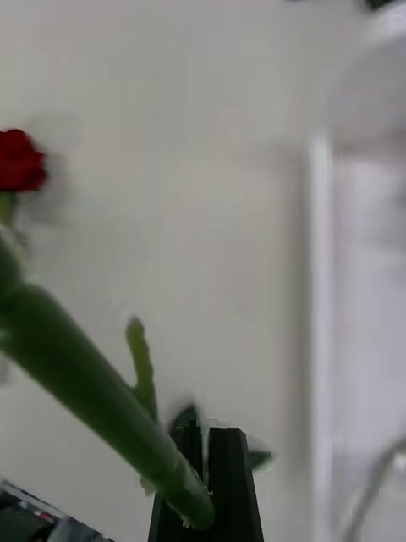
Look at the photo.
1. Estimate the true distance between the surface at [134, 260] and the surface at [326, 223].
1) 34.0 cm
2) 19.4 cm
2)
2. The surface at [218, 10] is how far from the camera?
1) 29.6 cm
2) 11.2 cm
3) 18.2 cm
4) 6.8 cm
1)
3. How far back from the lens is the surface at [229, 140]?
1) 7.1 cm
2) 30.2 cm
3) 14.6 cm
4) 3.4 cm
2)
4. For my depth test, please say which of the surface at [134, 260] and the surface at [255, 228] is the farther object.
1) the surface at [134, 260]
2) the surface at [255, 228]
1)
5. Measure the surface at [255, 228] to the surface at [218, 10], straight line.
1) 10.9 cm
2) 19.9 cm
2)
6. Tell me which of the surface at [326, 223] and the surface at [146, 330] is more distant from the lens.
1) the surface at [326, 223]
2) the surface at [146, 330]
2)
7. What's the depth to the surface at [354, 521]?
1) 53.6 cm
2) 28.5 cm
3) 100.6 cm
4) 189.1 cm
2)
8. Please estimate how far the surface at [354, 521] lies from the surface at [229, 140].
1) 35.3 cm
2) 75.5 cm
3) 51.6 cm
1)
